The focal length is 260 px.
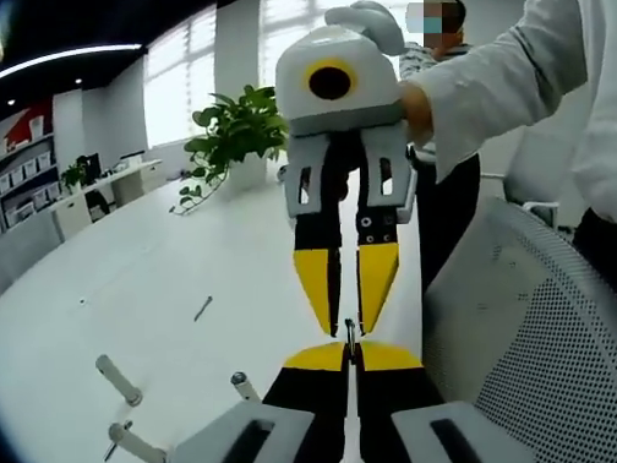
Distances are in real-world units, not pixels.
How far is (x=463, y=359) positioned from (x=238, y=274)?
0.35m

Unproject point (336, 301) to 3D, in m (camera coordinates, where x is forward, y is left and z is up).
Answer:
(0.138, -0.015, -0.039)

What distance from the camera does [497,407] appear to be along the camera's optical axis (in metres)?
0.13

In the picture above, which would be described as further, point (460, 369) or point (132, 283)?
point (132, 283)

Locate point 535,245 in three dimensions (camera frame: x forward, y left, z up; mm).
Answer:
(159, -194, -13)

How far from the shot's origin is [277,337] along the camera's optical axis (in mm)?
287

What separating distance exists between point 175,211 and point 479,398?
2.903ft

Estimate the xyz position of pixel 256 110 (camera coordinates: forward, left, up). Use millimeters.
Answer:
(795, 186, 401)

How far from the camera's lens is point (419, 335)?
0.26 meters

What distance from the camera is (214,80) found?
2.61 meters

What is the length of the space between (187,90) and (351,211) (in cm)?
342.1

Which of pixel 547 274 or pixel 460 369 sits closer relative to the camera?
pixel 547 274

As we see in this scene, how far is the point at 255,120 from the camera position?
0.77 meters

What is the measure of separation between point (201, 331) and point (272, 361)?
4.47 inches

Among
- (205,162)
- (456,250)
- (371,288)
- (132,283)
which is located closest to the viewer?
(371,288)

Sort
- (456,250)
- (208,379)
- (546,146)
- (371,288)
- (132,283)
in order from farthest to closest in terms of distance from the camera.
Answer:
1. (546,146)
2. (132,283)
3. (456,250)
4. (208,379)
5. (371,288)

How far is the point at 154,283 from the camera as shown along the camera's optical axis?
0.41 metres

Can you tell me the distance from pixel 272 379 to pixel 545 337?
25.3 centimetres

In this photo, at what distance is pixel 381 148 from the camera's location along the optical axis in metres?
0.15

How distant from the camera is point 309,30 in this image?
2.00 metres

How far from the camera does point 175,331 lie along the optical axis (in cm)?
30.3

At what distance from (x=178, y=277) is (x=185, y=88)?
3510mm

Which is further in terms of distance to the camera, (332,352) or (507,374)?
(507,374)
